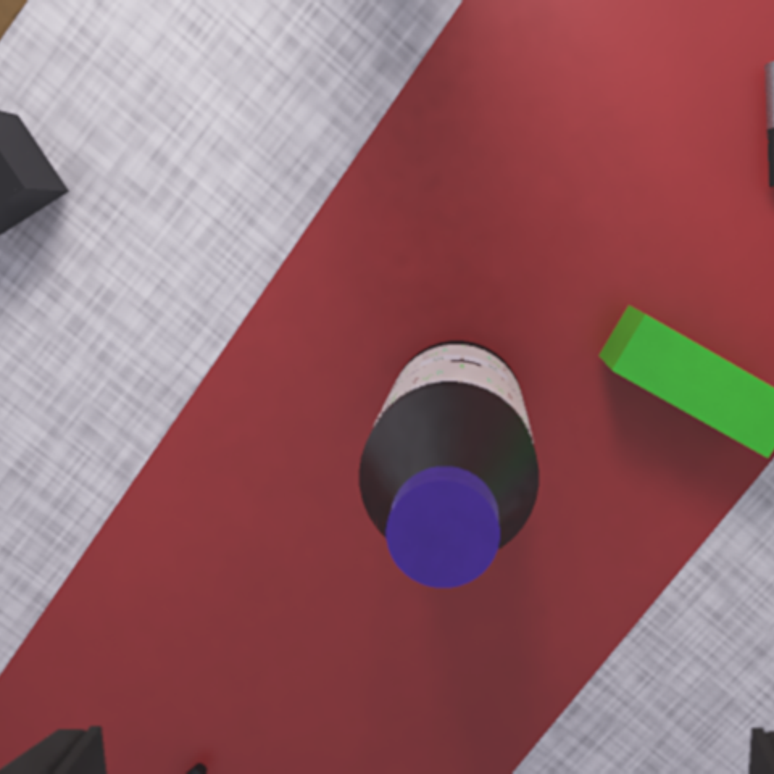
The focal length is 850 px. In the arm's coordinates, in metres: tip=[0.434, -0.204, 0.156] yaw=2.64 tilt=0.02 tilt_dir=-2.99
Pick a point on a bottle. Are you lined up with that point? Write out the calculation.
Bottle: at (450, 465)
Where the gripper would land: (449, 510)
Error right in the picture ≈ 0.000 m
Error up in the picture ≈ 0.007 m
Picture right, in the arm's axes = (cos(yaw), sin(yaw)) = (cos(2.64), sin(2.64)) = (-0.877, 0.481)
Picture up, in the arm's axes = (-sin(yaw), cos(yaw)) = (-0.481, -0.877)
Move = error right × picture right + error up × picture up = 0.000 × (-0.877, 0.481) + 0.007 × (-0.481, -0.877) = (-0.003, -0.006) m
New position = tip + move = (0.434, -0.204) + (-0.003, -0.006) = (0.431, -0.210) m
Length of the move = √((-0.003)² + (-0.006)²) = 0.007 m
Lined up (within 0.02 m)? 0.007 < 0.02, so yes
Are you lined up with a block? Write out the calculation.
Block: at (699, 381)
Where the gripper would land: (449, 510)
Error right in the picture ≈ 0.097 m
Error up in the picture ≈ 0.010 m
Picture right, in the arm's axes = (cos(yaw), sin(yaw)) = (cos(2.64), sin(2.64)) = (-0.877, 0.481)
Picture up, in the arm's axes = (-sin(yaw), cos(yaw)) = (-0.481, -0.877)
Move = error right × picture right + error up × picture up = 0.097 × (-0.877, 0.481) + 0.010 × (-0.481, -0.877) = (-0.090, 0.038) m
New position = tip + move = (0.434, -0.204) + (-0.090, 0.038) = (0.344, -0.166) m
Length of the move = √((-0.090)² + 0.038²) = 0.098 m
Lined up (within 0.02 m)? 0.098 ≥ 0.02, so no
